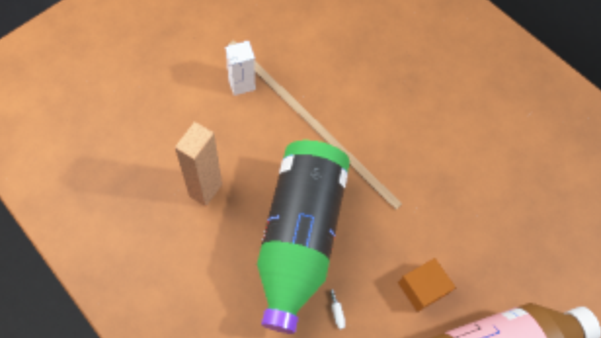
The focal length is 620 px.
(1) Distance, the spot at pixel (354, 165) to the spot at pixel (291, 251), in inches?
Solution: approx. 5.6 in
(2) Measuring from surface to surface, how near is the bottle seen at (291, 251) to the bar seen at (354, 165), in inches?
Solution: approx. 0.7 in
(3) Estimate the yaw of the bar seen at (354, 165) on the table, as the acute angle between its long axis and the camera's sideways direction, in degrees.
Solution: approx. 48 deg
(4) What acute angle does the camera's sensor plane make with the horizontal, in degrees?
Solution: approx. 25 deg
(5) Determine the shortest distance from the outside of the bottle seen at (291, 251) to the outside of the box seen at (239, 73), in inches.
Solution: approx. 3.7 in
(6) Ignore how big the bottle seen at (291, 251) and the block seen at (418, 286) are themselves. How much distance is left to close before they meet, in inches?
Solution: approx. 2.7 in
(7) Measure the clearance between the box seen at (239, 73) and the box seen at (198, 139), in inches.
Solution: approx. 3.8 in
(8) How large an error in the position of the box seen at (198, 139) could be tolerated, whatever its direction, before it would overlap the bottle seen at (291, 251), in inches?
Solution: approx. 2.2 in
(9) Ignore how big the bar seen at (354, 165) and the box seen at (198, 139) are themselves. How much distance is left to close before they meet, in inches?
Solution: approx. 4.4 in
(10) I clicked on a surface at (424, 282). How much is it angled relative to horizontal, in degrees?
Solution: approx. 1 deg
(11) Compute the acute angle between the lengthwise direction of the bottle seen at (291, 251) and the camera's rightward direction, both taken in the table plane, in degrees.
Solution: approx. 78 deg
